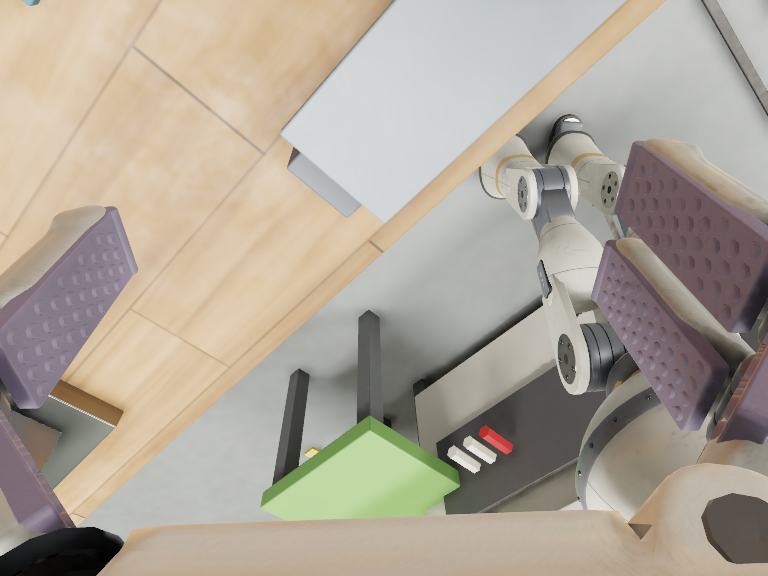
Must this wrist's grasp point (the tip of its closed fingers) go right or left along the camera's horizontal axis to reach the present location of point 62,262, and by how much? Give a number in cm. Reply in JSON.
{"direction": "left", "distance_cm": 6.1}

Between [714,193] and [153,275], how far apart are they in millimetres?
492

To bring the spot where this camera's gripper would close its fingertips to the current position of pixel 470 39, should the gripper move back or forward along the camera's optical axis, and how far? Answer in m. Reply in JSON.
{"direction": "forward", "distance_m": 0.187}

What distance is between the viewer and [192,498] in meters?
2.14

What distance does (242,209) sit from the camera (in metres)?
0.46

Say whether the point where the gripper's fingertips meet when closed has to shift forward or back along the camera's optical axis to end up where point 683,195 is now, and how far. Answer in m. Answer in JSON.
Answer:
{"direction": "back", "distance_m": 0.029}

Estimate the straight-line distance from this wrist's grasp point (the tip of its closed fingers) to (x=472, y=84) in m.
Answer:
0.24

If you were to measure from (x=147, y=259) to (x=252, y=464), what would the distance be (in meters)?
1.72

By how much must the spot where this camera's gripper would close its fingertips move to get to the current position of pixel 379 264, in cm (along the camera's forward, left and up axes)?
(137.5, 1.0, 5.4)

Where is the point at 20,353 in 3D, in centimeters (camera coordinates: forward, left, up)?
(8.9, 6.3, -1.1)

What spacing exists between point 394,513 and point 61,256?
1417 mm

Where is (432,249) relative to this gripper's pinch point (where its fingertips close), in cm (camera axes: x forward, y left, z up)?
(135.1, -14.3, 9.6)

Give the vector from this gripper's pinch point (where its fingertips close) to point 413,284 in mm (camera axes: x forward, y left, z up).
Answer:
(1419, -92, -4)

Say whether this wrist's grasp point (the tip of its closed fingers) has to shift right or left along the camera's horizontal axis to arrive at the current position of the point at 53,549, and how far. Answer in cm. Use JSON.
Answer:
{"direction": "left", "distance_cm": 3.1}

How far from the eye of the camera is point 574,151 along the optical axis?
1157mm

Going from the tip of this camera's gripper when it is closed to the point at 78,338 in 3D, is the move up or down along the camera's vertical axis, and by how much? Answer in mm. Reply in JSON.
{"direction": "down", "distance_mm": 25}

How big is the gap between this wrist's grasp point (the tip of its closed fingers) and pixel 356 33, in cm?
30.5

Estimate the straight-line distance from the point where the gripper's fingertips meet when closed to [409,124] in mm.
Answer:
237

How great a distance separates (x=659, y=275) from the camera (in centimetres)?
11.7

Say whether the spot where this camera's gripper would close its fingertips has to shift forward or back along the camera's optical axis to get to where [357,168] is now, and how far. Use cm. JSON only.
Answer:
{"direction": "forward", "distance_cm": 23.3}
